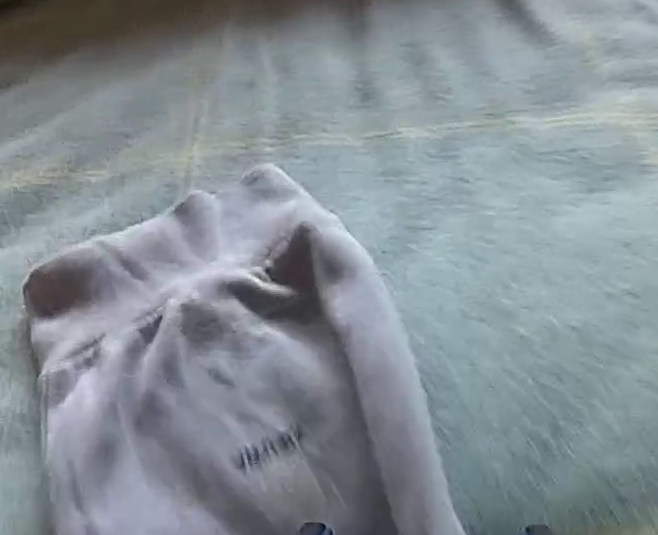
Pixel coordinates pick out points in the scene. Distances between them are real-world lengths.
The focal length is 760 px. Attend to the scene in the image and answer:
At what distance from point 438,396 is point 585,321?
45 mm

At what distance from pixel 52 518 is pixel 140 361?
0.048 metres

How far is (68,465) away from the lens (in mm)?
179

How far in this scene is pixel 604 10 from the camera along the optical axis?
308 millimetres

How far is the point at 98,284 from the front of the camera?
0.703 ft

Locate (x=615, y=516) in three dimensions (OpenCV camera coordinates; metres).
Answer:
(0.062, 0.054, 0.152)

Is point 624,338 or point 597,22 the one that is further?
point 597,22

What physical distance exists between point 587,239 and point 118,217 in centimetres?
14.8

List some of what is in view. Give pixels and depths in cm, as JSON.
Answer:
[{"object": "leg cuff", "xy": [232, 371], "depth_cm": 19.4}]

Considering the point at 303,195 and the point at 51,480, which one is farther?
the point at 303,195

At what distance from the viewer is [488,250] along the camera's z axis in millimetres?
213

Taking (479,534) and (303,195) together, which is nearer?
(479,534)

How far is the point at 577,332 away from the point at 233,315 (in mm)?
91

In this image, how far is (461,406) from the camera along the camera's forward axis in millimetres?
178

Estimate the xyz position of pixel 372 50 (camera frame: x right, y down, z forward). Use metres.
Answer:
(0.016, -0.088, 0.299)

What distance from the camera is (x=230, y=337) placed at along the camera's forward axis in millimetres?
201

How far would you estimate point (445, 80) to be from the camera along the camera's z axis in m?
0.278

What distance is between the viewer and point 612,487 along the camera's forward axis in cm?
15.6
